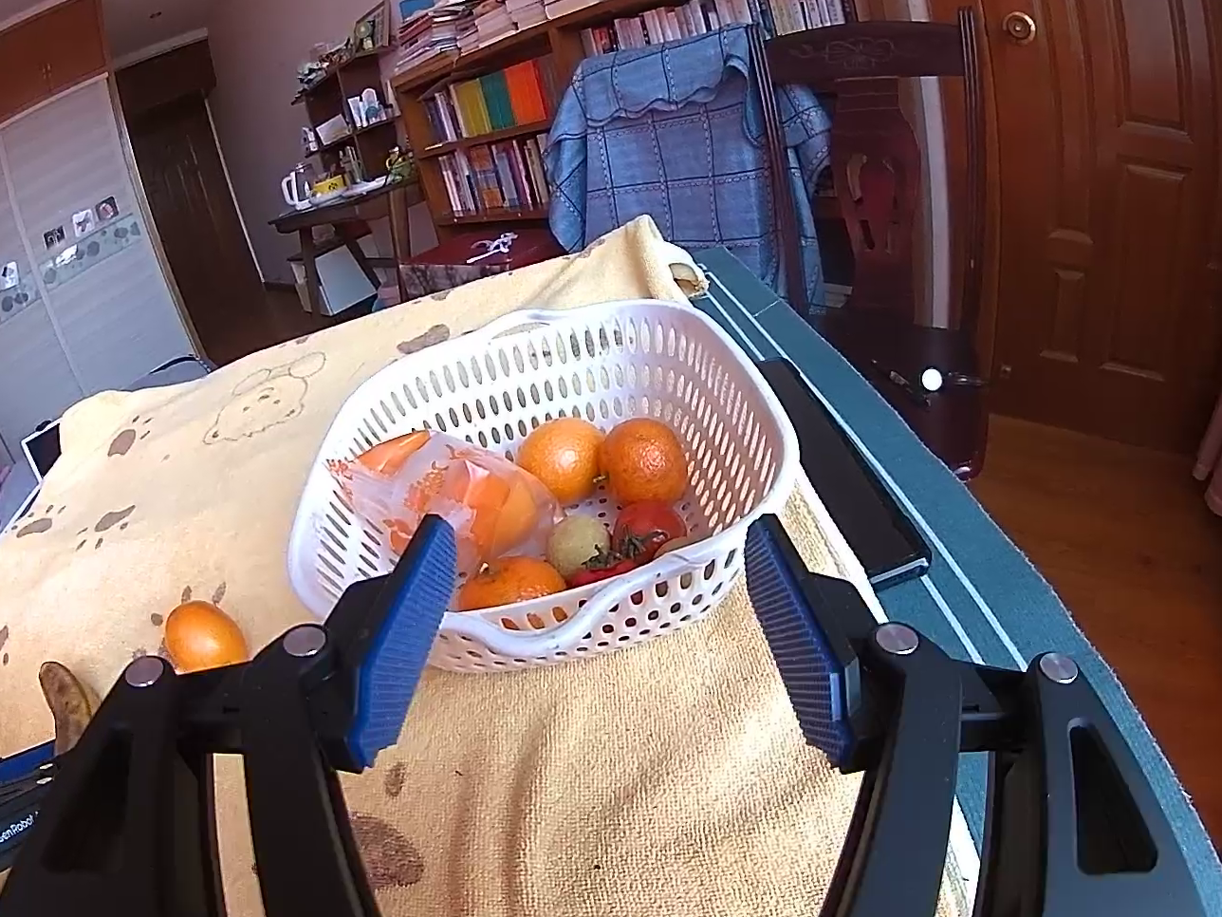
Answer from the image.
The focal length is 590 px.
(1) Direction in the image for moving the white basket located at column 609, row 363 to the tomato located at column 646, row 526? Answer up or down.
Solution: Down.
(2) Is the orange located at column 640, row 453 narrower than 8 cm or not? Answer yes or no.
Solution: Yes.
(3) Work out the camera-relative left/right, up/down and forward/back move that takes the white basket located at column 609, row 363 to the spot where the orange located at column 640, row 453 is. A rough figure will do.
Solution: Right: 1 cm, down: 4 cm, back: 5 cm.
